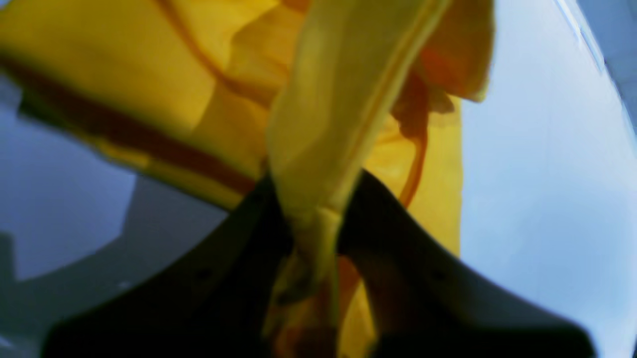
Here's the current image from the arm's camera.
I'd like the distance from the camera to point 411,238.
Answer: 6.9 cm
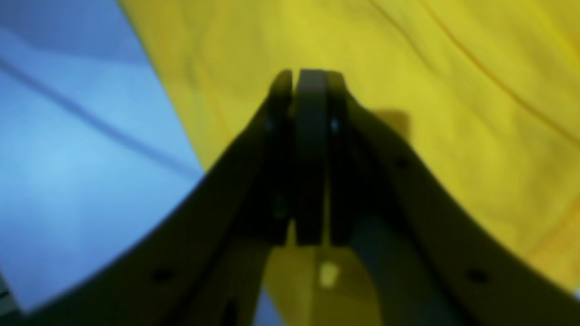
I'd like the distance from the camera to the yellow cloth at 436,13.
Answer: 10.9 cm
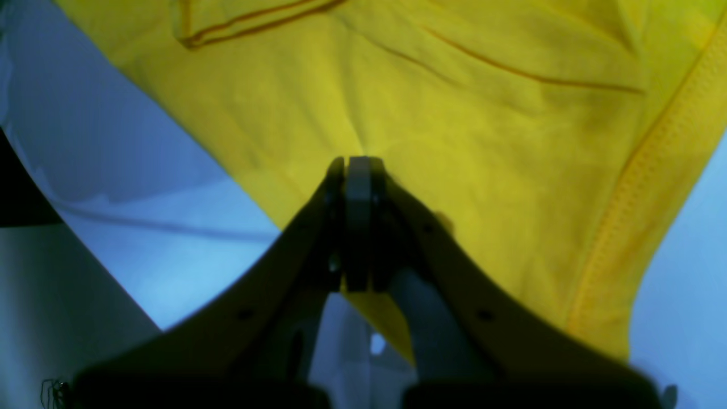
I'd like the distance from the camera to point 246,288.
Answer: 6.3 cm
